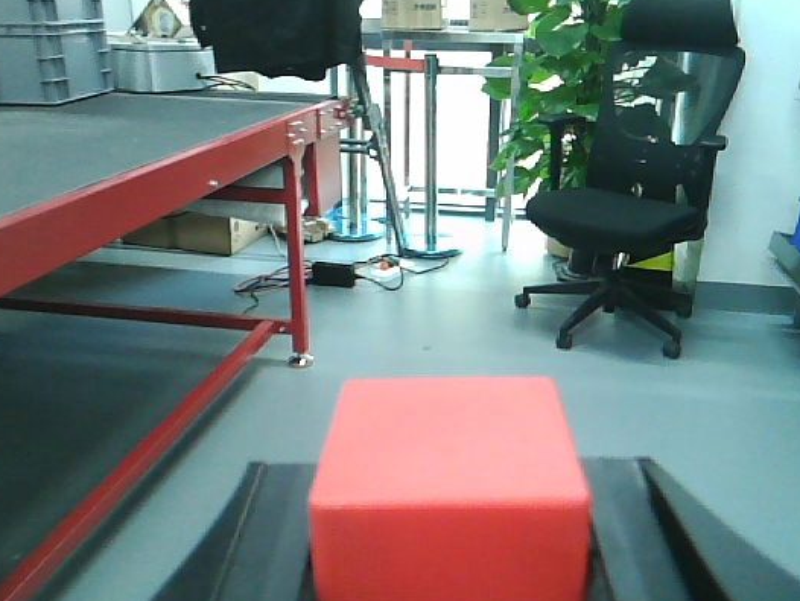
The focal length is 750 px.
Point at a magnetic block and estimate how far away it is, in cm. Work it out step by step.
Location: (449, 498)
Edges: (312, 536), (587, 536)
Apparent size = 587 - 312 = 275 px
Real size ≈ 3.3 cm
Depth = focal length * real size / apparent size = 750 * 3.3 / 275 = 9.0 cm
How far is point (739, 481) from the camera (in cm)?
182.1
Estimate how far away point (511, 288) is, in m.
3.060
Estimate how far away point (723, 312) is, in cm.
284.7
